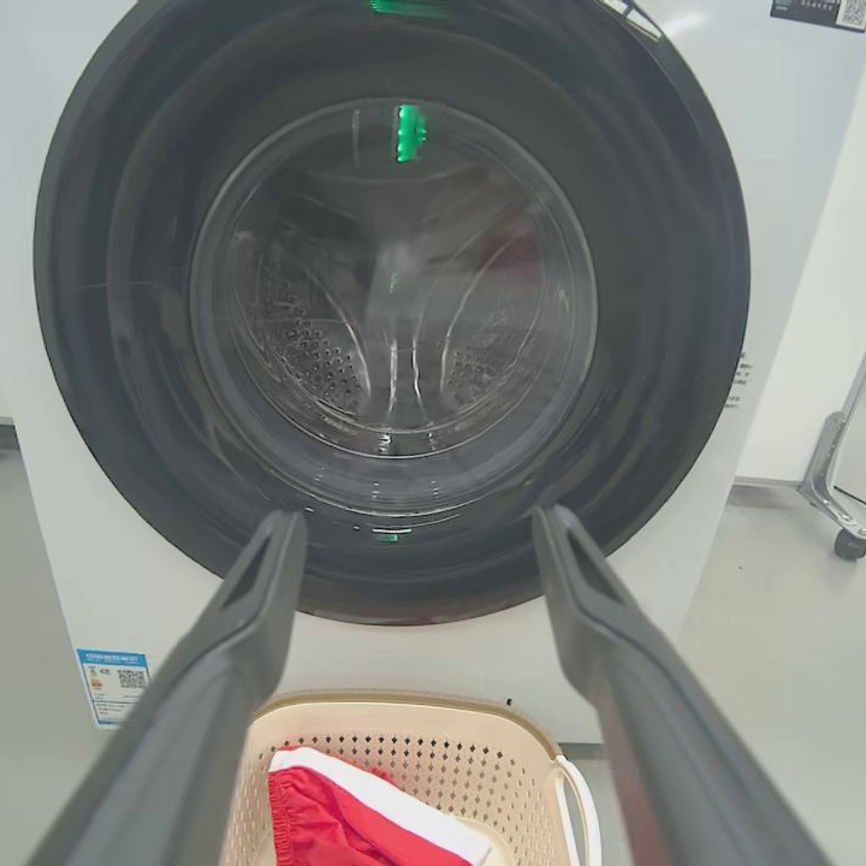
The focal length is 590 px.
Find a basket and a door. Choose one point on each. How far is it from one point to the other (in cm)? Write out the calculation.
Basket: pixel (408, 723), depth ~ 49.4 cm
Door: pixel (684, 301), depth ~ 34.6 cm
Difference in the image plane ~ 36.7 cm
Depth difference = 49.4 - 34.6 = 14.8 cm
Total distance = sqrt(difference in the image plane**2 + depth difference**2) = sqrt(36.7**2 + 14.8**2) = 39.6 cm
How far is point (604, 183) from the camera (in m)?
0.344
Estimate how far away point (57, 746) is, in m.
0.544
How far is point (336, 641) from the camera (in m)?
0.537
